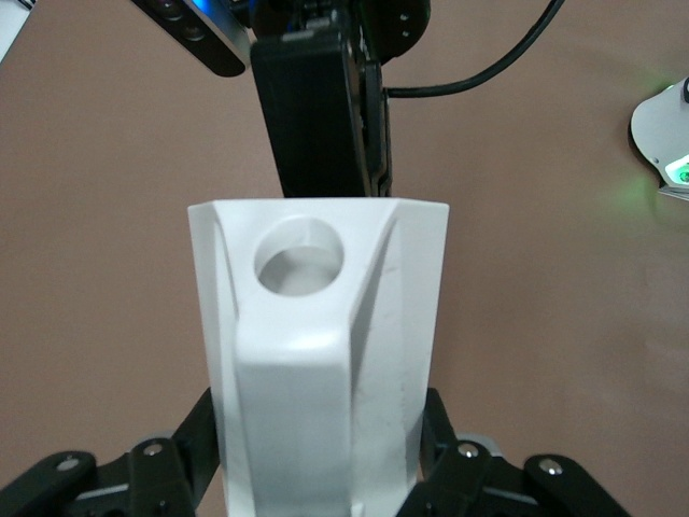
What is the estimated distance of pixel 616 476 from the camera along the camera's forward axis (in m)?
0.517

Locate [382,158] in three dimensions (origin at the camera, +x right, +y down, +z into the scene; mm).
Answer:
(15, -45, 182)

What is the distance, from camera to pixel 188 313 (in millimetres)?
511

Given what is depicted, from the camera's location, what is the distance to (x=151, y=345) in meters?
0.496

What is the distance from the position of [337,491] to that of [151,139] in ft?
1.908

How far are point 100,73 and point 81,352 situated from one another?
39.0 centimetres

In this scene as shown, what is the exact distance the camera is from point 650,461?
20.77 inches

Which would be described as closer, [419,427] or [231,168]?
[419,427]

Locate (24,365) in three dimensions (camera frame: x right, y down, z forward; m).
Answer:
(-0.371, 0.117, 0.474)

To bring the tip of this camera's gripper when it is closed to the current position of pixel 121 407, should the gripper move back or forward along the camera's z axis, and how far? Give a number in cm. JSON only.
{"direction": "forward", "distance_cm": 30.9}

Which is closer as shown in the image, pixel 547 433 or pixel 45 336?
pixel 45 336

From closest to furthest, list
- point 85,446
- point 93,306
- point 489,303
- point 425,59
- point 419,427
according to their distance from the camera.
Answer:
point 419,427 < point 85,446 < point 93,306 < point 489,303 < point 425,59

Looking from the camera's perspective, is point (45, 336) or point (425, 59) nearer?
point (45, 336)

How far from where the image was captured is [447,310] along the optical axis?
1.805 ft

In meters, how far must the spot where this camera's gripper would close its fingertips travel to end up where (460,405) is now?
0.401

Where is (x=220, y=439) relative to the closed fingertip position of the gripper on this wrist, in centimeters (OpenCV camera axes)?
(-2.8, -0.9, -3.8)

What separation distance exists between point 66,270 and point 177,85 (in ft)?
0.974

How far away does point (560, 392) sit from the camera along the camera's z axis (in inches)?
21.18

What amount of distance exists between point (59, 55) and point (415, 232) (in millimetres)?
700

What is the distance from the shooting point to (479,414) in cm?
51.8

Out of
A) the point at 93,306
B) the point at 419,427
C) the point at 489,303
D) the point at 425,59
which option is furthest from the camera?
the point at 425,59

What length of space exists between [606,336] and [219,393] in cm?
59.7

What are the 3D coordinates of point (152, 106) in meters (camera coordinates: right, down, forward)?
(-0.276, -0.221, 0.584)

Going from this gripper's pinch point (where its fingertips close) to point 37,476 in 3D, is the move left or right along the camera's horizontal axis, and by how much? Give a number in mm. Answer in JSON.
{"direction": "left", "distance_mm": 64}

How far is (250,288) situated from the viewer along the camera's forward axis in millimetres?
99

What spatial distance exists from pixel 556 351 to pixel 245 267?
21.86 inches

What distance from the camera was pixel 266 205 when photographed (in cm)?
10.7
